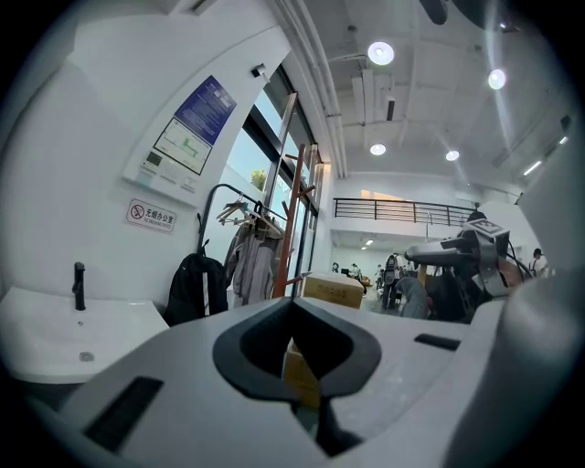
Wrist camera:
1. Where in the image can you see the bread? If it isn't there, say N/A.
N/A
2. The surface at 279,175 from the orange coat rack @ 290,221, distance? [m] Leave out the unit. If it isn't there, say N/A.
1.75
